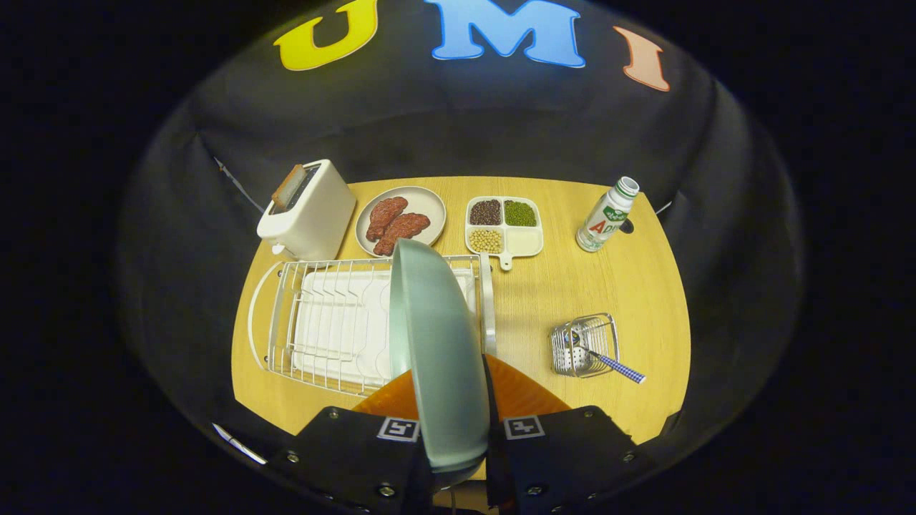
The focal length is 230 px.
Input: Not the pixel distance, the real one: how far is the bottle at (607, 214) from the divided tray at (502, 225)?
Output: about 20.9 cm
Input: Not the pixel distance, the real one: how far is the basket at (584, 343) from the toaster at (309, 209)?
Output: about 55.0 cm
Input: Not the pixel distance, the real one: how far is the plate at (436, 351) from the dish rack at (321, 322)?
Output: about 41.3 cm
